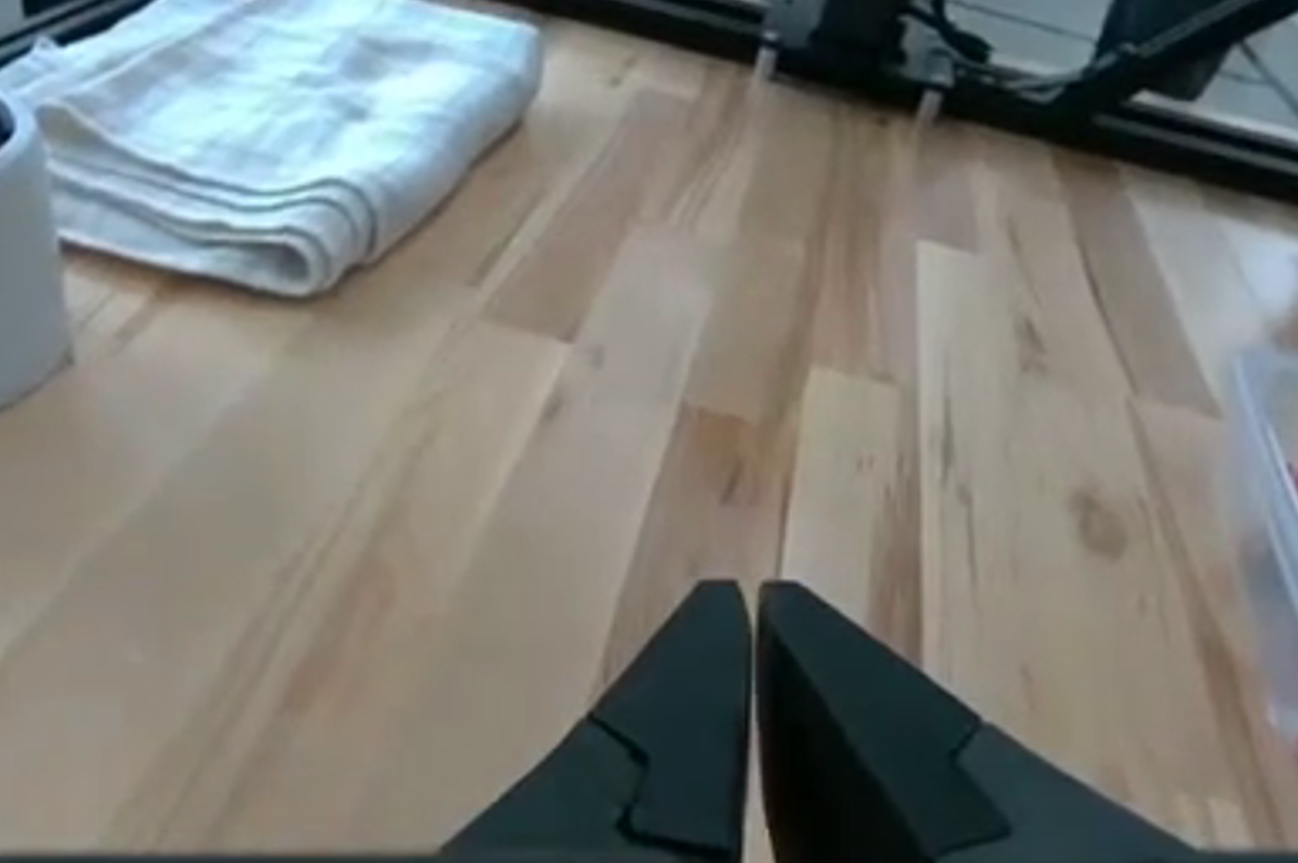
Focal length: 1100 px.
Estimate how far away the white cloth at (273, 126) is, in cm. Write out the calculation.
Real span ≈ 19.4 cm
Edge pixels: (15, 62), (463, 174)
Apparent span = √((463 - 15)² + (174 - 62)²) = 462 px
Distance from the camera = focal length × real span / apparent span = 1100 × 19.4 / 462 = 46.2 cm
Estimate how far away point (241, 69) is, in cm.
49.3
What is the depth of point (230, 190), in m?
0.41
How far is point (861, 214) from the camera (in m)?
0.56
